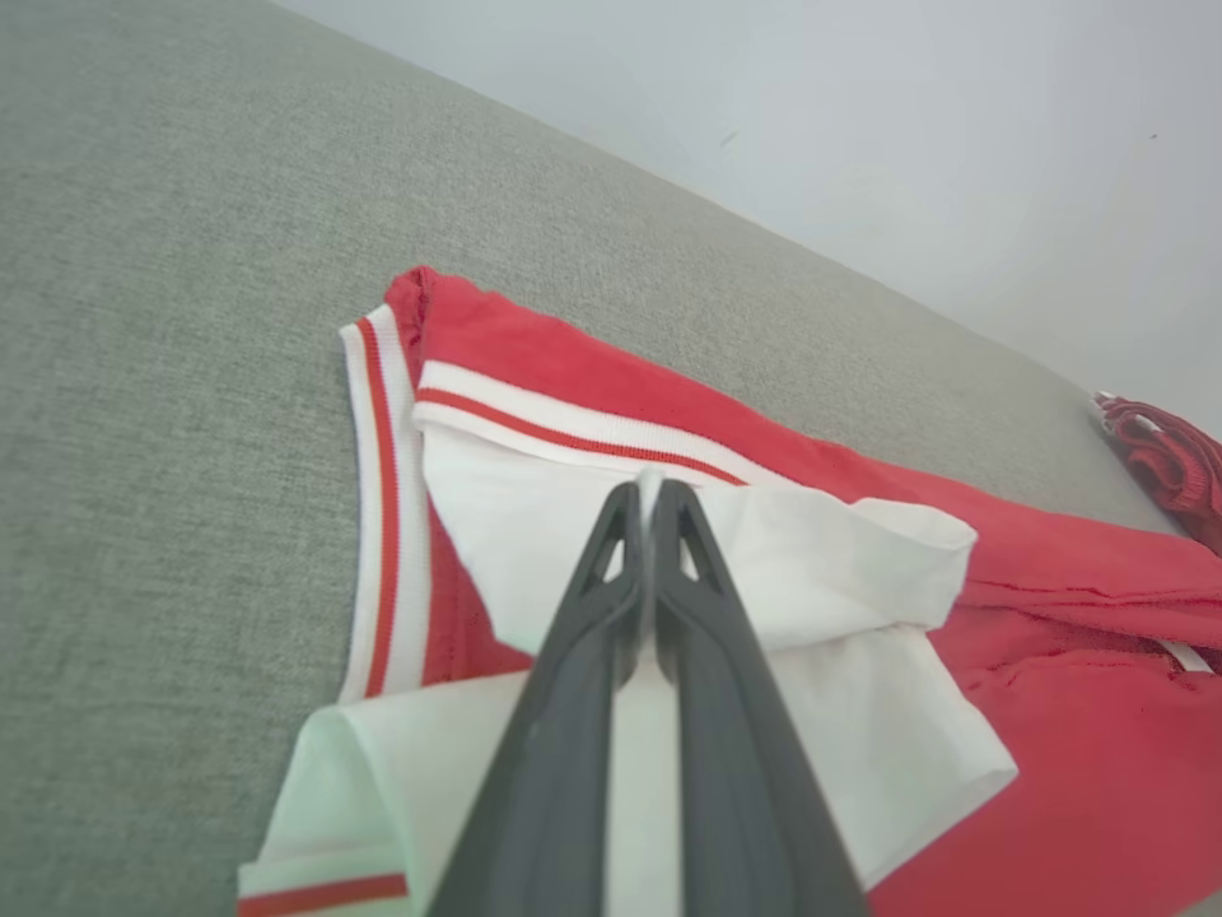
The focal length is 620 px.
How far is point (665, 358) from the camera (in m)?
0.233
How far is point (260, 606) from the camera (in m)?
0.123
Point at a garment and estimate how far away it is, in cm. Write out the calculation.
Location: (1195, 479)
Opposite edges: (1166, 507), (1221, 444)
Apparent size = sqrt((1221 - 1166)^2 + (507 - 444)^2) = 84 px
Physical size: about 5.8 cm
Distance from the camera = focal length * physical size / apparent size = 620 * 5.8 / 84 = 42.8 cm
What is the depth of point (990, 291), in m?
0.711
